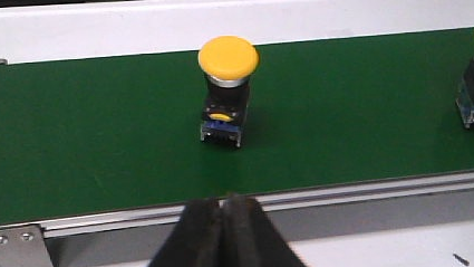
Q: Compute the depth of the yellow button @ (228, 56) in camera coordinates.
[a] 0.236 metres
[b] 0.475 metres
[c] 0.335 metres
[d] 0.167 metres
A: [c] 0.335 metres
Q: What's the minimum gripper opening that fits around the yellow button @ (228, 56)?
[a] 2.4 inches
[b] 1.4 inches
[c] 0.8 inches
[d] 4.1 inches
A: [b] 1.4 inches
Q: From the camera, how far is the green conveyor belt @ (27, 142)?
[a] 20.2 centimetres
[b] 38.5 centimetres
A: [b] 38.5 centimetres
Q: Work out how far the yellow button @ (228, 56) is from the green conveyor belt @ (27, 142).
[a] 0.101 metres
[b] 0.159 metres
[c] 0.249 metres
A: [b] 0.159 metres
